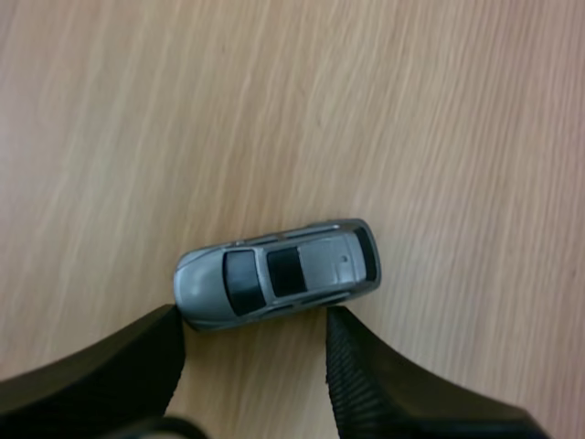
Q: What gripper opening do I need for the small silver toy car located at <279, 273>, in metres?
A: Looks like 0.025 metres.
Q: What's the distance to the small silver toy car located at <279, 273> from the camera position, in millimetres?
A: That's 107 millimetres.
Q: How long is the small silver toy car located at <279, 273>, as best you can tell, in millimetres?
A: 65 millimetres end to end.
